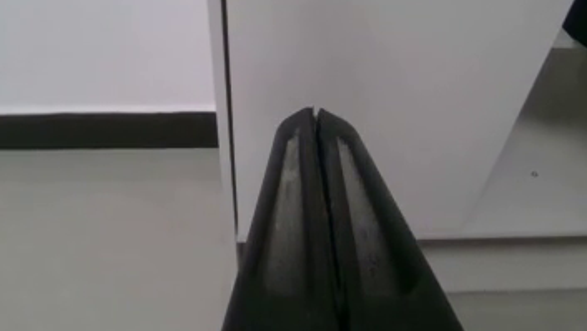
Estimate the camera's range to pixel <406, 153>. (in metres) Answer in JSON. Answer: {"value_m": 0.418}
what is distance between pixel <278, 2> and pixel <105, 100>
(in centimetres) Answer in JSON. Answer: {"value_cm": 40.7}
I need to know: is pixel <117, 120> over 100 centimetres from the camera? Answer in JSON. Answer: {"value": false}
